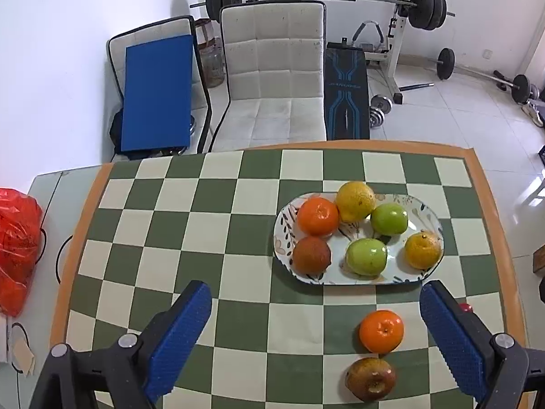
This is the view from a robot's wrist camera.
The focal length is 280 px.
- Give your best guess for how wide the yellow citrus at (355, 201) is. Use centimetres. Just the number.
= 6.0
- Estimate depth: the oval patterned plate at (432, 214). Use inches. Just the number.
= 17.7
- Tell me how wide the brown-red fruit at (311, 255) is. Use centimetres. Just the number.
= 5.4
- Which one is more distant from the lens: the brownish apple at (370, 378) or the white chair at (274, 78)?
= white chair
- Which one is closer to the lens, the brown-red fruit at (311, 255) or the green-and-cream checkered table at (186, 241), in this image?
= brown-red fruit
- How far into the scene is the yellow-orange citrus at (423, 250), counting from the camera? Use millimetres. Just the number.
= 379
